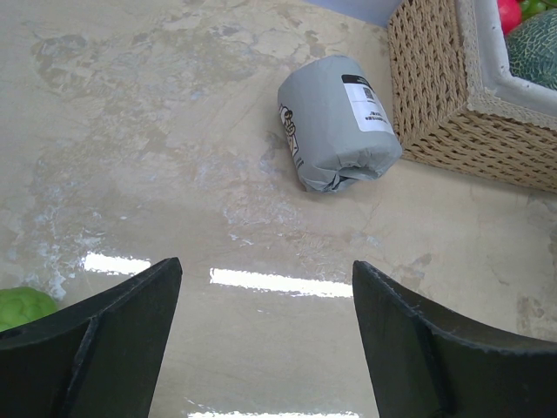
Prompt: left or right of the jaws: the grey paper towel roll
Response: Right, judging by the image.

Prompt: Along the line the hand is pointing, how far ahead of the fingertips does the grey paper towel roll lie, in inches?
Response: The grey paper towel roll: 7.6 inches.

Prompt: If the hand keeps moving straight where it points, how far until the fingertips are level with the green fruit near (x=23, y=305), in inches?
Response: Around 1.4 inches to go.

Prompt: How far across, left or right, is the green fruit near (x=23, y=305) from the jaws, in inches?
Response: About 7.4 inches left.

